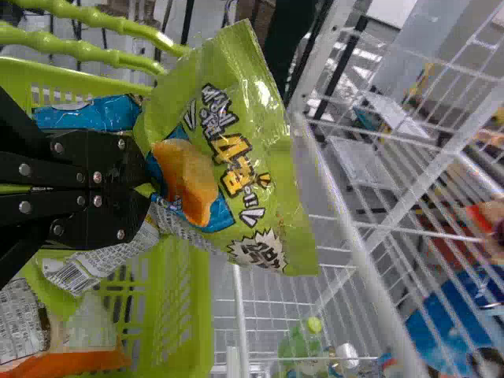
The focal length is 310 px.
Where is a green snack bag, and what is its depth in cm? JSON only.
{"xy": [217, 102], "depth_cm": 15.0}
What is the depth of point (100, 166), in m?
0.135
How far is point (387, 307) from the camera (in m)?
0.185
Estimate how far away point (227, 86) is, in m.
0.148
